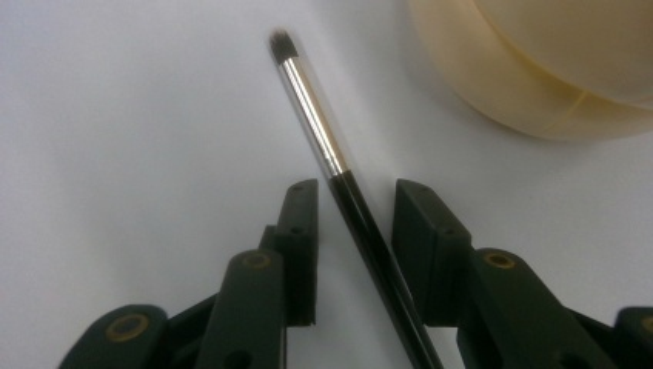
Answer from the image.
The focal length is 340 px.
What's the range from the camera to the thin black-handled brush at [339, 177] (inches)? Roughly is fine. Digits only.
4
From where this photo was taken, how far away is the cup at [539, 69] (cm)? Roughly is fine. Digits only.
8
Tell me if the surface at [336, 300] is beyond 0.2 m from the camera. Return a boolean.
false
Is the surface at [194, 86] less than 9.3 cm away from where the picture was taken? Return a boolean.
false
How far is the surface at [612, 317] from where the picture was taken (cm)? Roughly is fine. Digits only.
11
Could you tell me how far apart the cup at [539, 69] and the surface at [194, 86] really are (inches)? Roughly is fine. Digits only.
4
